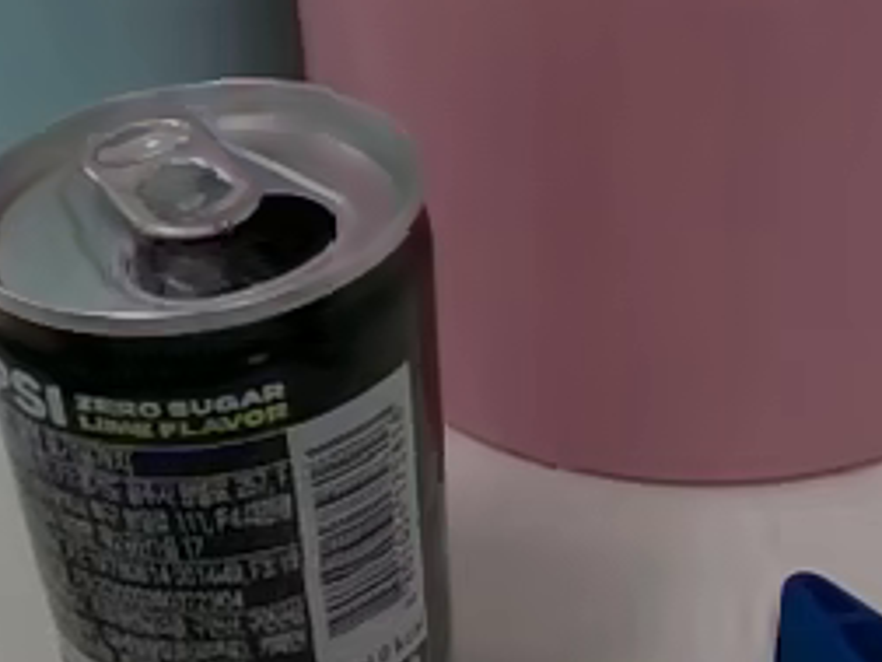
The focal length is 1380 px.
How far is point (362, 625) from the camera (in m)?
0.15
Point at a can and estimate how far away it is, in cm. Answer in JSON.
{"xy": [225, 509], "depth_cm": 14.0}
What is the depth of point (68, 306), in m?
0.14
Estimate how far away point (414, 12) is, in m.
0.23
